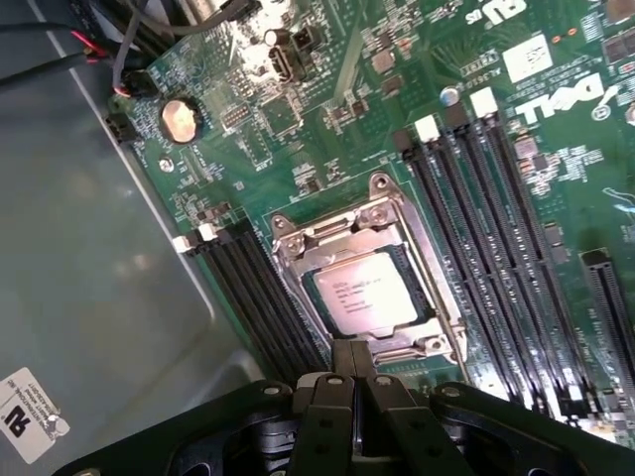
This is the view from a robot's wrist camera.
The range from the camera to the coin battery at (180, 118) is 18.7 cm.
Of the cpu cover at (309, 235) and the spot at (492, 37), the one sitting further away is the cpu cover at (309, 235).
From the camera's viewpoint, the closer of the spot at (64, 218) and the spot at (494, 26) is the spot at (494, 26).
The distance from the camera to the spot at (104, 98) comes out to 20.4 cm.
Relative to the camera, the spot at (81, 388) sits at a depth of 15.7 cm.
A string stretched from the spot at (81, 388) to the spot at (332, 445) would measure 12.9 cm.
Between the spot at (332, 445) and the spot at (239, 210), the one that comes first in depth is the spot at (332, 445).
